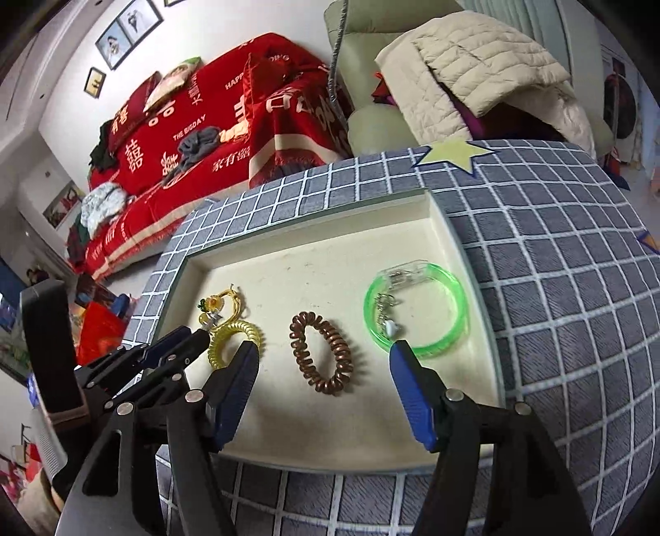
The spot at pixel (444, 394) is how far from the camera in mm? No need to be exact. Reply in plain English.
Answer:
From the look of it, the spot at pixel (444, 394) is 74 mm from the camera.
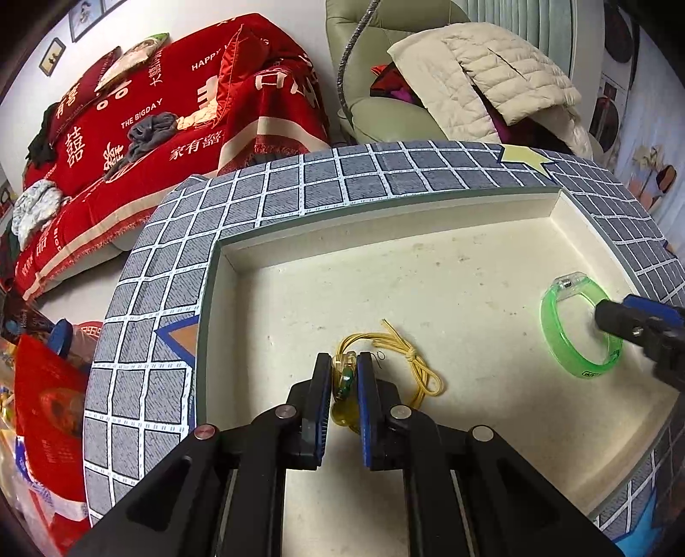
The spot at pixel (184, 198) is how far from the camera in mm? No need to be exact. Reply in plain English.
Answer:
From the look of it, the spot at pixel (184, 198) is 262 mm from the camera.
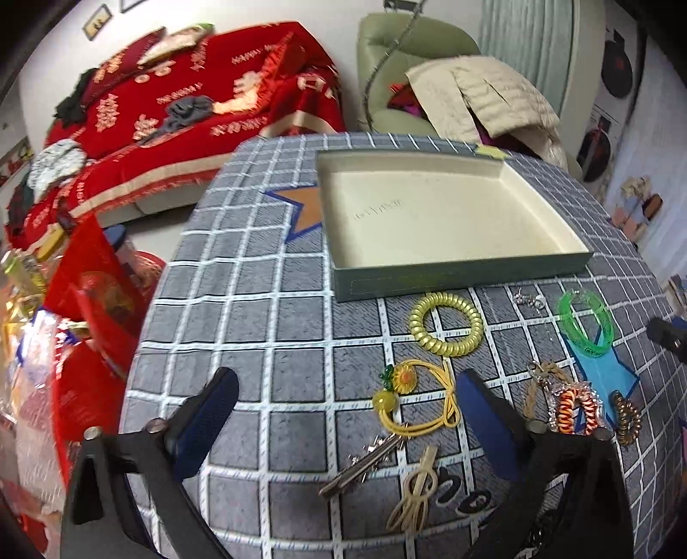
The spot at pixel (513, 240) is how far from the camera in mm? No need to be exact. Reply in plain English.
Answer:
From the look of it, the spot at pixel (513, 240) is 243 mm from the camera.
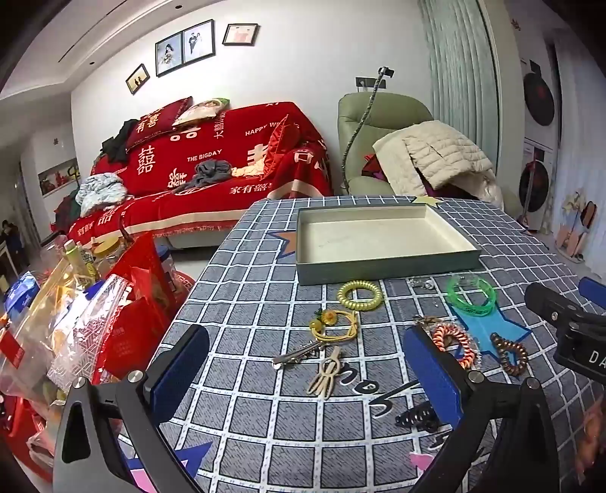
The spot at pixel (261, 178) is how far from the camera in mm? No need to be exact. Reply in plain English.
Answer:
From the look of it, the spot at pixel (261, 178) is 1240 mm from the camera.
